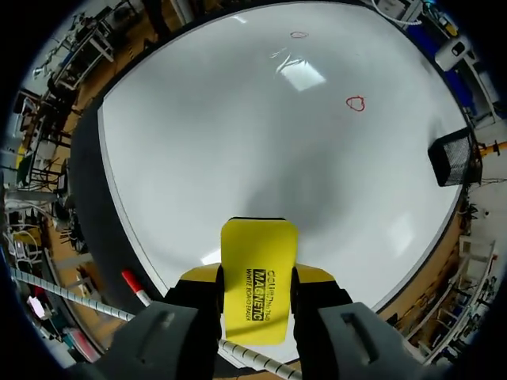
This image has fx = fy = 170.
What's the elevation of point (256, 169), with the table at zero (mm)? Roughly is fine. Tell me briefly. It's 0 millimeters up.
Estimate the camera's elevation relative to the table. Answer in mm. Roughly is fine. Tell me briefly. It's 167 millimeters up.
